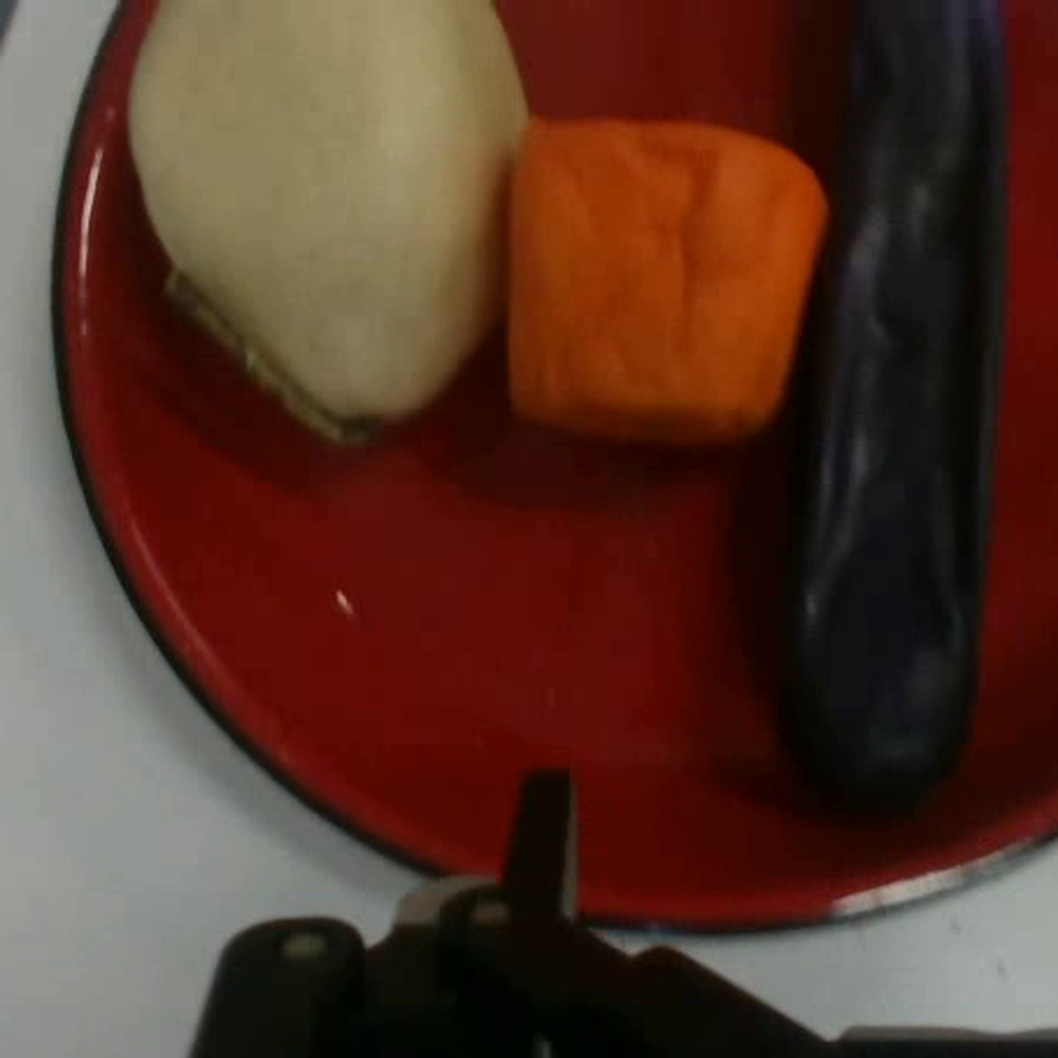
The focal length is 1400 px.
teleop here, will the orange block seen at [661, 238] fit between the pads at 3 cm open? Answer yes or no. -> no
